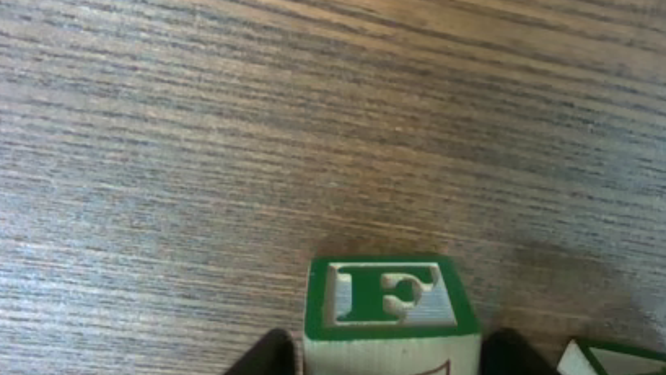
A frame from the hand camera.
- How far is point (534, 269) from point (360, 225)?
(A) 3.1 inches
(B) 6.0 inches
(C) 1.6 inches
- (C)
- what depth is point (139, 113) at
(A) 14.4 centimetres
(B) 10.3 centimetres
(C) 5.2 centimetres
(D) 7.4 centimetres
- (B)
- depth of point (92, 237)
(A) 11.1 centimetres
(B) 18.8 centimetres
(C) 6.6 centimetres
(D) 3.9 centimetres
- (A)
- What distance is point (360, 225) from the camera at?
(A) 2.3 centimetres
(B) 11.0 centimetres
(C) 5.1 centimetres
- (B)
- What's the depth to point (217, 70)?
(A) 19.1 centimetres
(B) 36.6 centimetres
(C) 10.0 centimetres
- (C)
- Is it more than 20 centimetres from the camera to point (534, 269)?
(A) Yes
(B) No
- (B)
